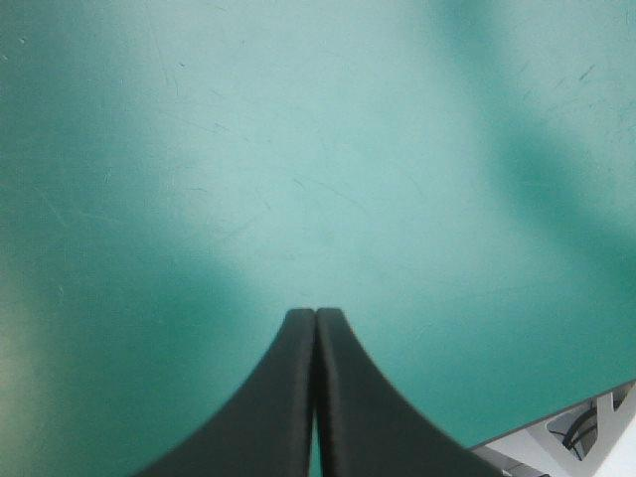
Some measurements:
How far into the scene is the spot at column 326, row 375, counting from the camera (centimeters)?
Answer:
8.8
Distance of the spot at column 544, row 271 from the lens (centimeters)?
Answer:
34.3
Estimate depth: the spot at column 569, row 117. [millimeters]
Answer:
357
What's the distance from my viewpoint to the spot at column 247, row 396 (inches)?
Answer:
3.1
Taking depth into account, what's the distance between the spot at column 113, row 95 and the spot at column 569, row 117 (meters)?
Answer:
0.309
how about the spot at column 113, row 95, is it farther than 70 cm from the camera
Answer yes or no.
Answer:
no
